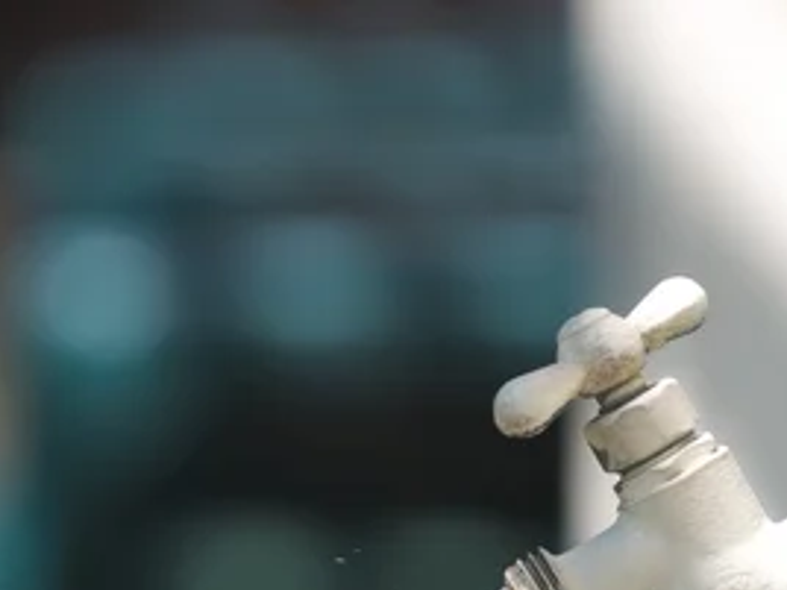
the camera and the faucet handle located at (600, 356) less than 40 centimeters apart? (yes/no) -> No
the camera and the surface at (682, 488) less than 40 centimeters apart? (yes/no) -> No
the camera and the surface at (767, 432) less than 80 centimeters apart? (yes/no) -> No
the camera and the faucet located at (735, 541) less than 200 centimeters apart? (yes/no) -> Yes
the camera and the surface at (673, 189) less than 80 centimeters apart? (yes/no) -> No
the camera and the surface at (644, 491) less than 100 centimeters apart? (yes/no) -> Yes
